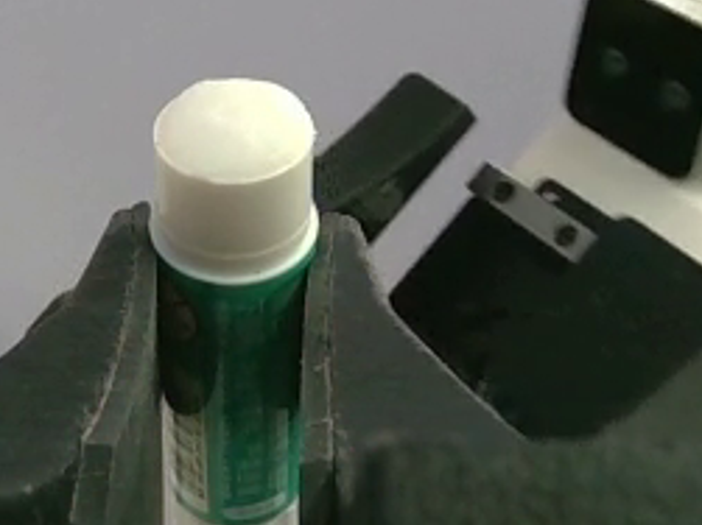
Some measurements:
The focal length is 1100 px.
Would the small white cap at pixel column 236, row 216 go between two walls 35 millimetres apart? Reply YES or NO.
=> YES
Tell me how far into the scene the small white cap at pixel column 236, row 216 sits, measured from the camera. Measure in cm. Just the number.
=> 11.7
